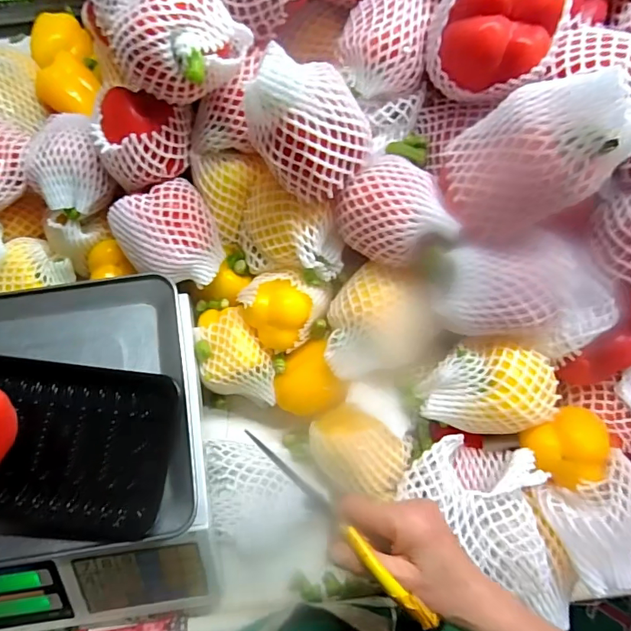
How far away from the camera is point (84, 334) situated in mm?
430

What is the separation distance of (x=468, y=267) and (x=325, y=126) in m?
0.16

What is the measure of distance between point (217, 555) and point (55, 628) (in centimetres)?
16.5

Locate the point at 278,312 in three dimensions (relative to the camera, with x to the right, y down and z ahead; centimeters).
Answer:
(-4.1, -0.1, 46.9)

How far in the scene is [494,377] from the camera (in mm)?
429

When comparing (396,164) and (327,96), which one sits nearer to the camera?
(327,96)

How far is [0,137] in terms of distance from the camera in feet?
1.47

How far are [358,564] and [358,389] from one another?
172 millimetres

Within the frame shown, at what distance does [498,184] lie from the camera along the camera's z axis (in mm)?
378

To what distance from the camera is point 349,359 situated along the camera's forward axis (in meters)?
0.45

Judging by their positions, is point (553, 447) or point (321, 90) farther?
point (553, 447)

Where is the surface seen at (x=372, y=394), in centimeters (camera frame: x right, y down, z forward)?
(4.9, 7.6, 45.1)

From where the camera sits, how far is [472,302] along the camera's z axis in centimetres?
40.2

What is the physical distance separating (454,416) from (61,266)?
0.44 meters

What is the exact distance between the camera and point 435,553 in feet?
1.05

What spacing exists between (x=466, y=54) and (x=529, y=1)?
0.169 feet

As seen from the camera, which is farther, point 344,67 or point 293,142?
point 344,67

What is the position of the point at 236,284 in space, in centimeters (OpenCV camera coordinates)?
(-8.9, -3.2, 50.3)

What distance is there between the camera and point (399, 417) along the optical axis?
0.46 meters

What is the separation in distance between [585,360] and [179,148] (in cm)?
43.8

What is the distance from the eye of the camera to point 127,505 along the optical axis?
1.214ft
